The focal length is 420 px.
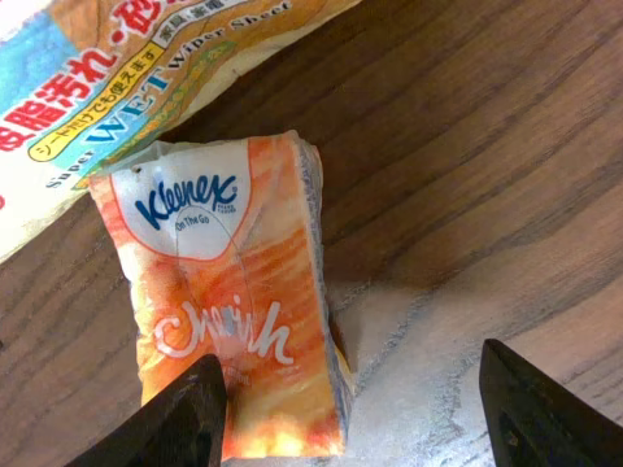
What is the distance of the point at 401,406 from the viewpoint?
0.123 metres

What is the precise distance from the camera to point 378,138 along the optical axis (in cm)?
11.5

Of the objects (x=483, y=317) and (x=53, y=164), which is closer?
(x=53, y=164)

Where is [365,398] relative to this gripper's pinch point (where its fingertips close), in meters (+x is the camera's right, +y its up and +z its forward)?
(0.009, -0.015, 0.029)

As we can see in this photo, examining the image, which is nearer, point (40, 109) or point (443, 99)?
point (40, 109)

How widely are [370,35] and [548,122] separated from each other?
0.054 meters

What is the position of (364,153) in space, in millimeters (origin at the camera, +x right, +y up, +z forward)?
(15, 22, 116)

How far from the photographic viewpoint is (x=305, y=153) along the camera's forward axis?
0.300 feet

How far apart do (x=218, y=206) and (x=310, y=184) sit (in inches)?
0.81

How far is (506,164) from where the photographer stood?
111 millimetres

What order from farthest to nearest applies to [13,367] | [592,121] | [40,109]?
[13,367], [592,121], [40,109]

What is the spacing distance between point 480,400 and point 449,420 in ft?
0.144

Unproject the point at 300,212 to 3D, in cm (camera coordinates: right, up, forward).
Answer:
(-0.2, 0.5, 9.0)

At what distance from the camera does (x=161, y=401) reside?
0.074 meters

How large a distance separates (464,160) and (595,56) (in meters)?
0.044

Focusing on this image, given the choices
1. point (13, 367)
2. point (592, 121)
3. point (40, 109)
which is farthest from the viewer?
point (13, 367)

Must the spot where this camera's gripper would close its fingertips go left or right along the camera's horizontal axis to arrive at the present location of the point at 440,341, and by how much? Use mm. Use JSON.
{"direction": "right", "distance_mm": 31}

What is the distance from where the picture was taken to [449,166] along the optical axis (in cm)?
11.3

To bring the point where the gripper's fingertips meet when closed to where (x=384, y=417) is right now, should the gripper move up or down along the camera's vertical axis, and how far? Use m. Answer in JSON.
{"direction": "down", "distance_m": 0.020}

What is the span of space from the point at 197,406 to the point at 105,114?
6.2 centimetres

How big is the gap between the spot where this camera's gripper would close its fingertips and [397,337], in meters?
0.032

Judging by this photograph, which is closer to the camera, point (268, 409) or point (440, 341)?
point (268, 409)

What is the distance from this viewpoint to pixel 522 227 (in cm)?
11.3

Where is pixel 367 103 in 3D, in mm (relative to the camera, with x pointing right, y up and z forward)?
(16, 36, 114)

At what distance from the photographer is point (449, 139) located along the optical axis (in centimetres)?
11.3

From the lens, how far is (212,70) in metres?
0.103

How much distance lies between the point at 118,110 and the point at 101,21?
0.074 feet
